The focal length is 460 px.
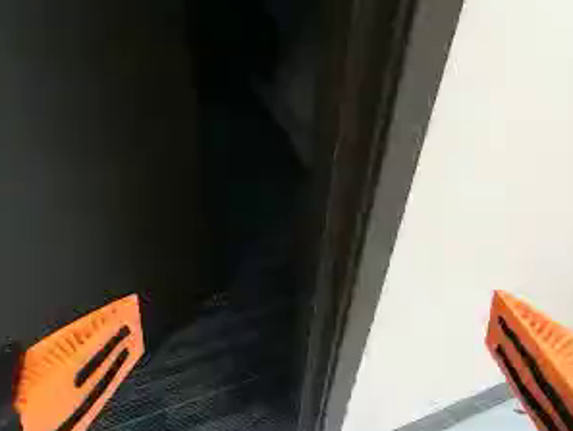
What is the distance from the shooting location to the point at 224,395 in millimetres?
1052

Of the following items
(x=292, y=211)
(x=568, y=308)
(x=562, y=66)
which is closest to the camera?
(x=562, y=66)

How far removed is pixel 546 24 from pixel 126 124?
60.2 centimetres

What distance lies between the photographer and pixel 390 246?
456 millimetres

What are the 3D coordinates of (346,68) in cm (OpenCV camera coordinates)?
(4.7, -11.7, 36.0)

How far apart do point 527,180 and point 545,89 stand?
12.0cm

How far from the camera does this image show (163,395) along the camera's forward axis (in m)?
1.05

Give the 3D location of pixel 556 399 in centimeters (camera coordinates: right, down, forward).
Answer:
(7.9, 5.4, 13.3)

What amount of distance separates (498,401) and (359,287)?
2.548 feet

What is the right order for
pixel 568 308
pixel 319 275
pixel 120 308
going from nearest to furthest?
pixel 120 308 < pixel 319 275 < pixel 568 308

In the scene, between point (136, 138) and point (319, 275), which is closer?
point (319, 275)

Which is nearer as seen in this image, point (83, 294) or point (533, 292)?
point (533, 292)

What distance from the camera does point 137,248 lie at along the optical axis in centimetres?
90.8

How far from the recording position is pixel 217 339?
1145 millimetres

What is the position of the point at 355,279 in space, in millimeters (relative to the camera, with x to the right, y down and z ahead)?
(72, 66, 479)

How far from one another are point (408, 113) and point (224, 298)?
0.97 metres

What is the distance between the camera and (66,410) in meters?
0.14

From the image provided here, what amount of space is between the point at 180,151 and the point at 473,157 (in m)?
0.57

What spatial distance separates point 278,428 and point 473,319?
526mm

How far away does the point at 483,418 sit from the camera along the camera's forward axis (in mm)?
1031

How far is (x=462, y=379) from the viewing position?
86.4 centimetres

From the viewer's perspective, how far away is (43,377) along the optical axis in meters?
0.13
